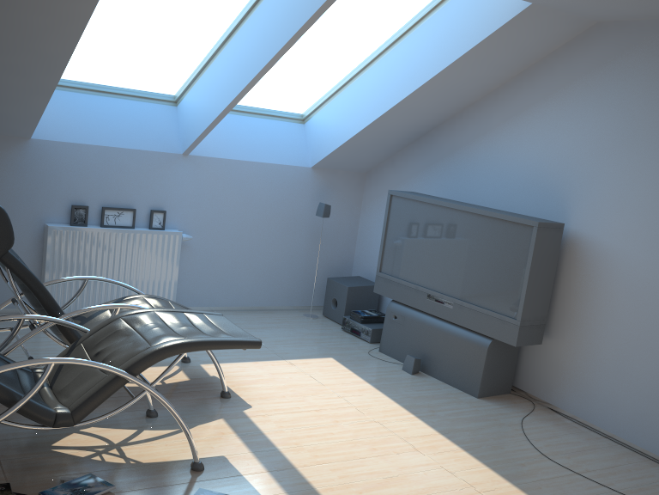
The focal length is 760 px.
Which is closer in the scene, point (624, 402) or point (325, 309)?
point (624, 402)

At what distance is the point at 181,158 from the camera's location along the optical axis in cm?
706

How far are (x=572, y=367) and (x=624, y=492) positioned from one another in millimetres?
1332

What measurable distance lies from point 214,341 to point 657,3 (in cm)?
344

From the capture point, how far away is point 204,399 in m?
5.15

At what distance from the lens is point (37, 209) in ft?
21.3

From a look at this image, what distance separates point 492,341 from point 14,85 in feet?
13.2

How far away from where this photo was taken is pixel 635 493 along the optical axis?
4.56 meters

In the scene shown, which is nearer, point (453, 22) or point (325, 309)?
point (453, 22)

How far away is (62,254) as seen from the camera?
21.4ft

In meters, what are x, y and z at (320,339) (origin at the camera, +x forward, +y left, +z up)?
(7.01, 0.08, -0.85)

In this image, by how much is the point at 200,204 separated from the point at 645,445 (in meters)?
4.34

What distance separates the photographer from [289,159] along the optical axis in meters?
7.68

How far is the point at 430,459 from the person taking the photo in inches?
183

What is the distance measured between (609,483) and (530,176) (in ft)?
8.34

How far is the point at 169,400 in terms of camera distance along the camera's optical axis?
16.6 feet

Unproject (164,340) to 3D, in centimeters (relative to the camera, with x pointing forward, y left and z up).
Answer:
(401, 87, -49)

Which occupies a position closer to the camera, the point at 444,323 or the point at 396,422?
the point at 396,422

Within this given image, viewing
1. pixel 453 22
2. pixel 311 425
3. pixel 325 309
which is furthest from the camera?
pixel 325 309

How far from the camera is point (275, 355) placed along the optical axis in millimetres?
6346

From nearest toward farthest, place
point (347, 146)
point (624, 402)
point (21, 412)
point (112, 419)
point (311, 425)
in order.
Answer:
point (21, 412)
point (112, 419)
point (311, 425)
point (624, 402)
point (347, 146)

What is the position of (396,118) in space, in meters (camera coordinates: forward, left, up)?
(6.89, -0.60, 1.16)

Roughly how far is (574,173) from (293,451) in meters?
3.03
